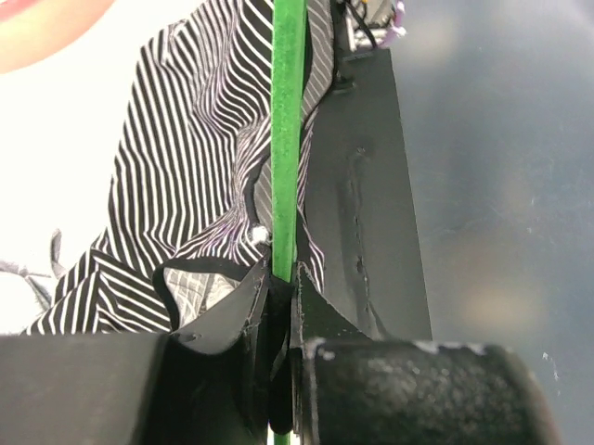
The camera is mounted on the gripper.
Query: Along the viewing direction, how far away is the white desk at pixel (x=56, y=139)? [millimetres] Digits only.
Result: 408
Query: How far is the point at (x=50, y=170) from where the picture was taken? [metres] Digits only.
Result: 0.403
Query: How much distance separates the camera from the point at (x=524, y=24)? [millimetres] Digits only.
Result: 491
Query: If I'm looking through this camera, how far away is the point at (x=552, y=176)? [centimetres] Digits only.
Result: 46.0
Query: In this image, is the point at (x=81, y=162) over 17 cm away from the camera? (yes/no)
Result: yes
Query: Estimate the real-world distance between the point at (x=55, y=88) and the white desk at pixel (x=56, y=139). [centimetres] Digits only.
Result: 6.2
